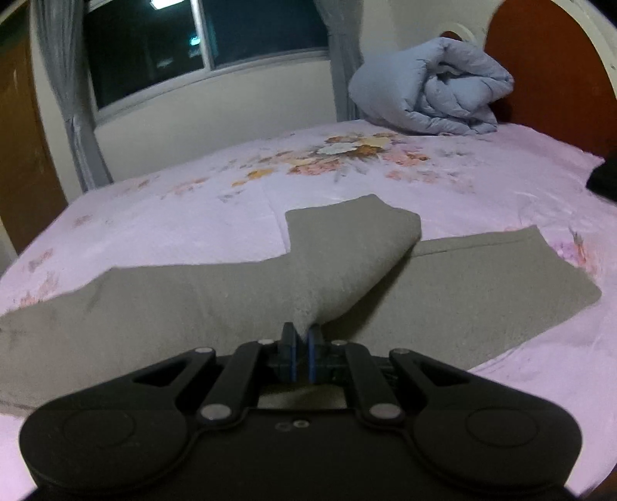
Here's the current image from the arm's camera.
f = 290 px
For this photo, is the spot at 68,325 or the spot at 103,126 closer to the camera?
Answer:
the spot at 68,325
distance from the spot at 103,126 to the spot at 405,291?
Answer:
1.950 m
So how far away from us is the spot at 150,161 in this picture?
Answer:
1.506 m
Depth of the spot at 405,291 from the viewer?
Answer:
0.224 m
